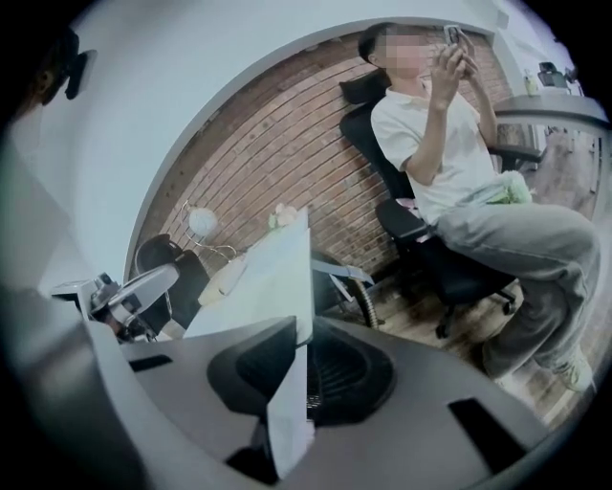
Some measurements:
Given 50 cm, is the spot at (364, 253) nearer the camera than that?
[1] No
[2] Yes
1
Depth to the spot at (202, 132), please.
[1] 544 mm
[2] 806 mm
1
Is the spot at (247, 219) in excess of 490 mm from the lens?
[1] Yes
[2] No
1
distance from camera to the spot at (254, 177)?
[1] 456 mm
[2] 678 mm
2
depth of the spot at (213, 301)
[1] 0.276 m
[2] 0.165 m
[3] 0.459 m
3
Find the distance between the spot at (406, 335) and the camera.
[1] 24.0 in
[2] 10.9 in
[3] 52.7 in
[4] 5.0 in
1
